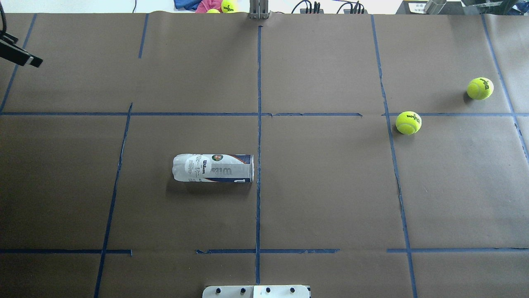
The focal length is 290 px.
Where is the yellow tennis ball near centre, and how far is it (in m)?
(408, 122), 0.824 m
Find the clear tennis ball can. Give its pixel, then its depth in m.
(187, 167), 0.762 m
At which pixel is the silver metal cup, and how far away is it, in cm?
(433, 7), 107.6 cm
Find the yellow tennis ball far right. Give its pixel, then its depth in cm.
(480, 87), 87.2 cm
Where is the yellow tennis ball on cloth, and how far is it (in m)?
(227, 6), 1.117 m
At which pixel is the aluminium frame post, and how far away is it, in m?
(258, 9), 0.990 m
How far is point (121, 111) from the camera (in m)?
0.897
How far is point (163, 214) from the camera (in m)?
0.788
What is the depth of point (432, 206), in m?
0.800
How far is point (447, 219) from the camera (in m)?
0.790
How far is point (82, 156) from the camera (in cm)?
84.4
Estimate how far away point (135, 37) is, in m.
0.995
